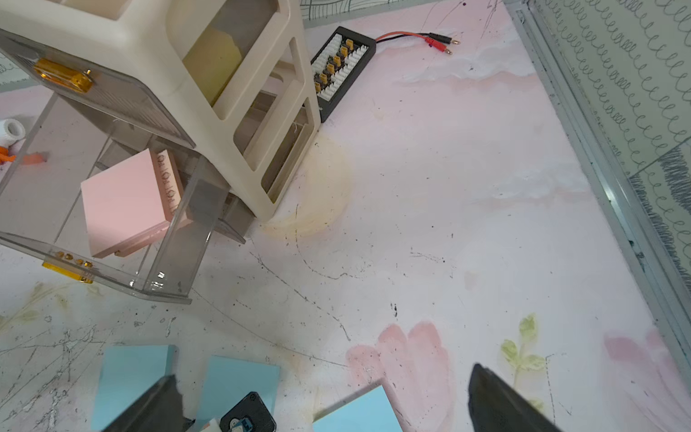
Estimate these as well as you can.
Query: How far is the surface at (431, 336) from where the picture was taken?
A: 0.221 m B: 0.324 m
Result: B
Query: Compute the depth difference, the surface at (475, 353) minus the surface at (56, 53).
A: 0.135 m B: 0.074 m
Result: A
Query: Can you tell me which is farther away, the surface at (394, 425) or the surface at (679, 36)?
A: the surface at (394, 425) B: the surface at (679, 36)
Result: B
